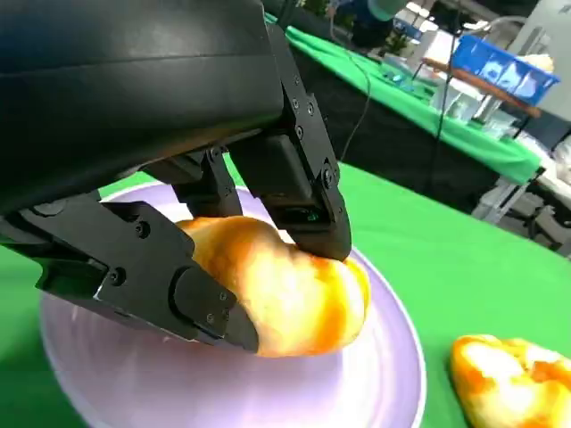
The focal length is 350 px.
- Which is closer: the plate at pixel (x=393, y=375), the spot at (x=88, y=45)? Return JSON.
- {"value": "spot at (x=88, y=45)"}
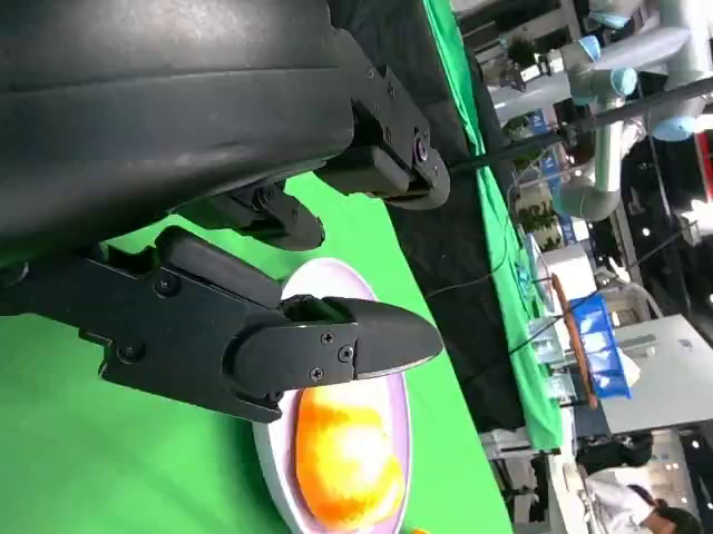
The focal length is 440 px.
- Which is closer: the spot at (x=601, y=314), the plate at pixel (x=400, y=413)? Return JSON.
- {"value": "plate at pixel (x=400, y=413)"}
